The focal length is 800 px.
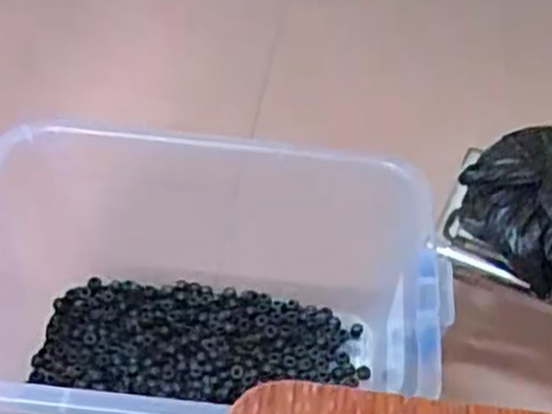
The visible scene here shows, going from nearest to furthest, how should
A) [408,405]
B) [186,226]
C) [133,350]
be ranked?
[408,405] → [133,350] → [186,226]

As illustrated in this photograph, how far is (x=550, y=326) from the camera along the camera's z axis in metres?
1.059

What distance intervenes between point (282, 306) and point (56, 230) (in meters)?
0.567

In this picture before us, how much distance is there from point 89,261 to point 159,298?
0.453 m

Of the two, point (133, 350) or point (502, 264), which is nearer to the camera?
point (502, 264)

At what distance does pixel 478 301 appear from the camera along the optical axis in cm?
107.9

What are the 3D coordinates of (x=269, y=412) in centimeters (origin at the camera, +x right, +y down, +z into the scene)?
(-0.3, 9.2, 36.3)

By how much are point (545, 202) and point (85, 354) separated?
55.5cm

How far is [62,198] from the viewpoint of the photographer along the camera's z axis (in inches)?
54.79

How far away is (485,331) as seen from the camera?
3.638ft

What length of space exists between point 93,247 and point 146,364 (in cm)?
52.0

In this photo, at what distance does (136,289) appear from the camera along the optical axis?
1.026m

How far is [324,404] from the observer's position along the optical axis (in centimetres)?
36.6

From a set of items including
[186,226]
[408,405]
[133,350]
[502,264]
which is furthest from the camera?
[186,226]

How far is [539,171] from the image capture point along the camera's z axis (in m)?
0.847

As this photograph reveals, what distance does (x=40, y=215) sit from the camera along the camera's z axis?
140.4 centimetres

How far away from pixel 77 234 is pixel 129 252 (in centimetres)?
9.4

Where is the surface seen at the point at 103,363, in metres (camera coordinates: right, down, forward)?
(-0.202, 0.184, 0.959)

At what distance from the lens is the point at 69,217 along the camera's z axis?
140.8 centimetres

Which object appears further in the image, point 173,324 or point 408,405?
point 173,324

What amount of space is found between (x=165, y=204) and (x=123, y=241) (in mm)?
157

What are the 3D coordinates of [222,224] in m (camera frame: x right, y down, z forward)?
(-0.085, 0.029, 1.301)

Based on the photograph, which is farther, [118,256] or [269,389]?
[118,256]
